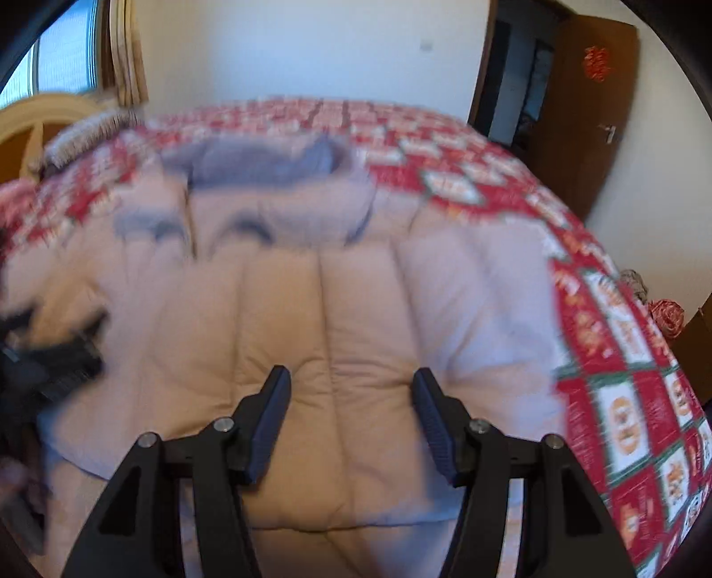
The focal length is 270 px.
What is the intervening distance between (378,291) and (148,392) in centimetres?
12.5

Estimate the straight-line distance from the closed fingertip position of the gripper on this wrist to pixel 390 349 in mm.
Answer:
26

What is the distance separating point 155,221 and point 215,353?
17.1 centimetres

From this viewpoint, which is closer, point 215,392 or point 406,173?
point 215,392

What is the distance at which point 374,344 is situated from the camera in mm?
120

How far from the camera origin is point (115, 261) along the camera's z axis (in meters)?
0.168

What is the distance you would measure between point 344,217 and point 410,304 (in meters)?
0.091

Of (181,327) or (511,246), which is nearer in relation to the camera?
(181,327)

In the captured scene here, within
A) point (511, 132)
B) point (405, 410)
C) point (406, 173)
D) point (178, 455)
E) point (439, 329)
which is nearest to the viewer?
point (178, 455)

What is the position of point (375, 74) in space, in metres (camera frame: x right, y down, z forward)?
(0.196, -1.600, 1.397)

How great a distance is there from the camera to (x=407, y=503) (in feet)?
0.241

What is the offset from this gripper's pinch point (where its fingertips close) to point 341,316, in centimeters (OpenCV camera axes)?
(-0.4, -3.0, 0.3)

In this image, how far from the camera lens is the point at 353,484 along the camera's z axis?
8.0 cm

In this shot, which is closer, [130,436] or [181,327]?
[130,436]

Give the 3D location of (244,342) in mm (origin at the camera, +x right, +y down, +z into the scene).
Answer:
(-49, 18, 121)

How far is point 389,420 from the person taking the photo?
9.7 centimetres

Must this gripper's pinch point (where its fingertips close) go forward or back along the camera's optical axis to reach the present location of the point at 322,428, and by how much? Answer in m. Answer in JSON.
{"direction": "back", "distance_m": 0.033}

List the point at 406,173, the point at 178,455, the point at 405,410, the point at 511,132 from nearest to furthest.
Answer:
the point at 178,455 → the point at 405,410 → the point at 406,173 → the point at 511,132

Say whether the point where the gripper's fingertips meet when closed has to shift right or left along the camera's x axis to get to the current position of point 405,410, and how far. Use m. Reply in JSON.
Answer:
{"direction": "right", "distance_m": 0.022}

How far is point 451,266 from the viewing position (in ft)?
0.458

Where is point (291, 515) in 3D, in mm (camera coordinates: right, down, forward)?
(-19, 72, 70)

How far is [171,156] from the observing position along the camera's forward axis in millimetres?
226

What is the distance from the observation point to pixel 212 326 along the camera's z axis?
0.403 feet

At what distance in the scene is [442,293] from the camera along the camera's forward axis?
0.131 m

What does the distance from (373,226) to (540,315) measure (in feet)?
0.439

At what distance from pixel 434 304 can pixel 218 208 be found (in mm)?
215

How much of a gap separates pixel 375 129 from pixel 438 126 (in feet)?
0.838
